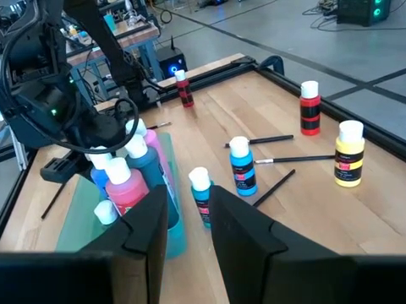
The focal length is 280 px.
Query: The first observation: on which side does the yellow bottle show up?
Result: right
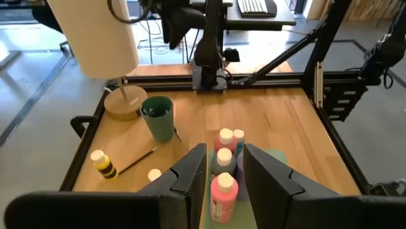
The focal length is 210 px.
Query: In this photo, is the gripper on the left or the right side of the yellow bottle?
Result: right
